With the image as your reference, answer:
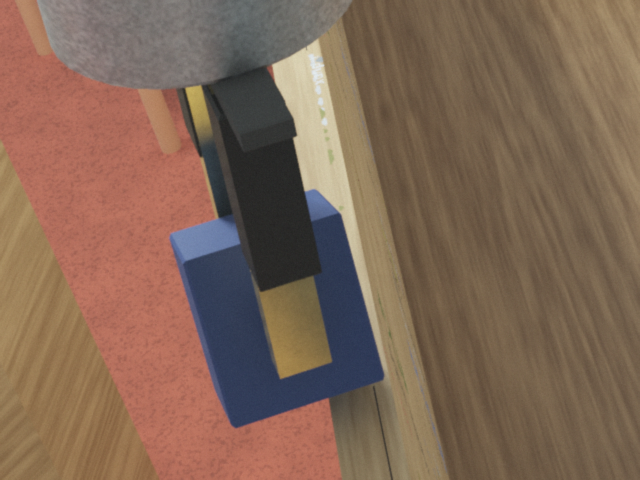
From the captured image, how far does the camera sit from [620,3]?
1.065m

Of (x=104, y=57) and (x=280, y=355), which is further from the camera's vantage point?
(x=280, y=355)

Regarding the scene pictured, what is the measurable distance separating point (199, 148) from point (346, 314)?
0.217 feet

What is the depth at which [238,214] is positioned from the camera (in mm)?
456

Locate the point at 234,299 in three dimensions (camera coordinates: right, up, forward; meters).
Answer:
(-0.025, -0.017, 0.505)

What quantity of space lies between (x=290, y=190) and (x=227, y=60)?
0.041 meters

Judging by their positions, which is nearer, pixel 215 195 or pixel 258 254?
pixel 258 254

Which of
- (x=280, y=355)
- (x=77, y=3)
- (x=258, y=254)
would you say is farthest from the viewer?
(x=280, y=355)

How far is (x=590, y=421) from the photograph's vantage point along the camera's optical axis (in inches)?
32.14

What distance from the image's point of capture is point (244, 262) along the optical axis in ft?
1.651

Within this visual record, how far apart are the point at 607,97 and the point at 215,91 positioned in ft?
1.950

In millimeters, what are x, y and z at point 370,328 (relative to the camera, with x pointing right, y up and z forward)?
(15, -26, 516)

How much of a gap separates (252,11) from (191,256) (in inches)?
4.00

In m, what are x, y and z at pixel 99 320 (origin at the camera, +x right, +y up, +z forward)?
(-0.267, -0.097, 2.108)

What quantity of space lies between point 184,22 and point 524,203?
21.49 inches

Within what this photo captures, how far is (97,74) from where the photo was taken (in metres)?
0.439

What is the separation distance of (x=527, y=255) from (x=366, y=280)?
346mm

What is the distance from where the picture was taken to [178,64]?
0.428m

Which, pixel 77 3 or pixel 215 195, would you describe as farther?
pixel 215 195

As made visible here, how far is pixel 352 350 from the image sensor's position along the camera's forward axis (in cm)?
51.6

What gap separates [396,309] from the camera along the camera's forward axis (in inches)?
29.14

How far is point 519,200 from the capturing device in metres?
0.949

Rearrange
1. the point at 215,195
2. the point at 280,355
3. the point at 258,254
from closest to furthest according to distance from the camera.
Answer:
the point at 258,254, the point at 280,355, the point at 215,195
